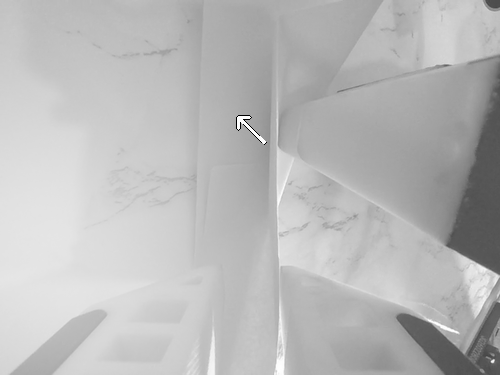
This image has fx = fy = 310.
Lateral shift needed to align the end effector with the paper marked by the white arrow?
left by 5 millimeters
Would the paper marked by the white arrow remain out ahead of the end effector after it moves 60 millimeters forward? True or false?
false
